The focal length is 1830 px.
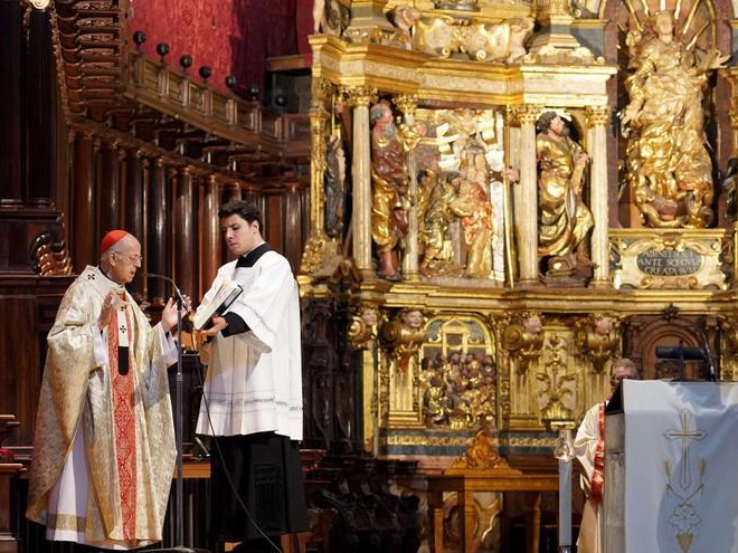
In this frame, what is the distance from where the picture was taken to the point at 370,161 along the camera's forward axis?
1768cm

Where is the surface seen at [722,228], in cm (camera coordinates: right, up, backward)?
(366, 50, -1900)

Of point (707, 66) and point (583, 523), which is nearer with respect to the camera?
point (583, 523)

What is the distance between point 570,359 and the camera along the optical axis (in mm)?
18524

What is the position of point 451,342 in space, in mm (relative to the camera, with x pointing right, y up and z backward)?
(818, -657, -18213)

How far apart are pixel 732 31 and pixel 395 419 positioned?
5516 millimetres

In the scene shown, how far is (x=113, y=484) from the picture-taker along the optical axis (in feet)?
29.2

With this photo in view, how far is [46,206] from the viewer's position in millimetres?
12380

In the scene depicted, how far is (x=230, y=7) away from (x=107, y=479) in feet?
31.9

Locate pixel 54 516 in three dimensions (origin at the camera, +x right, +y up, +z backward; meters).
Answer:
(-1.53, -1.17, -8.86)

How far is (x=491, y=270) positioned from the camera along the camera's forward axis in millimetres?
18489

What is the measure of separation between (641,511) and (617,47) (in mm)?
11353

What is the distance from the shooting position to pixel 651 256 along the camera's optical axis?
18905mm

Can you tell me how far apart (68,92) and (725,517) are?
6.85 m

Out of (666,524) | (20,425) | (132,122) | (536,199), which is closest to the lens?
(666,524)

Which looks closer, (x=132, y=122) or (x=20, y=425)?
(x=20, y=425)

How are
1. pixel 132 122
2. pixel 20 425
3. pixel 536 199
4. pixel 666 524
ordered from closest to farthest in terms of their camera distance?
pixel 666 524
pixel 20 425
pixel 132 122
pixel 536 199

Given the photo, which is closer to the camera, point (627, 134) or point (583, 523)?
point (583, 523)

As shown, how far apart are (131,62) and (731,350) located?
23.9 feet

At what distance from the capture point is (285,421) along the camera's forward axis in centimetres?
895

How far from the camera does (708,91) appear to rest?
19.3m

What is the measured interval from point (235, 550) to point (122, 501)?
612 millimetres

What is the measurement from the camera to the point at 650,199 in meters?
19.1
